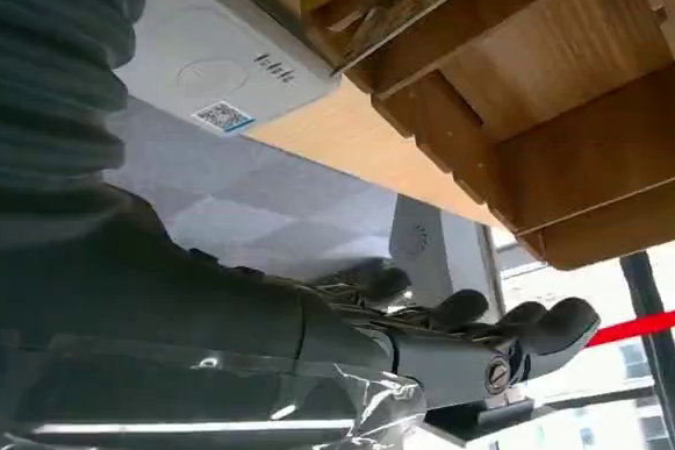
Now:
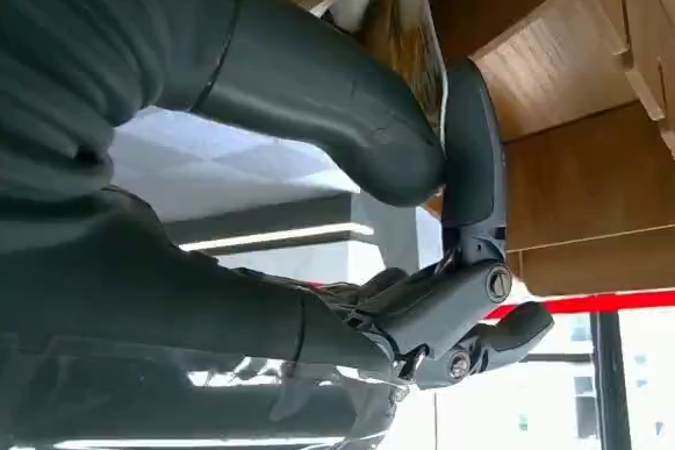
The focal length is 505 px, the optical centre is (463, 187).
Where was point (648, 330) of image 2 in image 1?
out of view
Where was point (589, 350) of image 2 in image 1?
[650, 383]
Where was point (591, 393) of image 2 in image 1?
[664, 435]
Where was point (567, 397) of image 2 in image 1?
[637, 441]
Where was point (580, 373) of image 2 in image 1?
[647, 413]
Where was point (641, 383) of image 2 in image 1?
out of view
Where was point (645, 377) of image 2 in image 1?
out of view
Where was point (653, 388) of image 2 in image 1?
out of view
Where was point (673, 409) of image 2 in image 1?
out of view
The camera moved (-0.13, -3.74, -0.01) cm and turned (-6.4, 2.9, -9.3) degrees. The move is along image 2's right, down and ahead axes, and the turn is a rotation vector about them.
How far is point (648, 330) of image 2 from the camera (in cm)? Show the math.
Match in image 1: out of view, so can't triangulate
Estimated depth ~ 323.5 cm
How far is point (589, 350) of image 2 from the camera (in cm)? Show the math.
Match in image 1: (650, 383)
Lens distortion: small
Without the rotation = (650, 383) rotated by (6.4, -2.9, 9.3) degrees = (587, 342)
Disparity in y = 342 - 350 = -8 px, too small to triangulate
Estimated depth ~ 336.2 cm
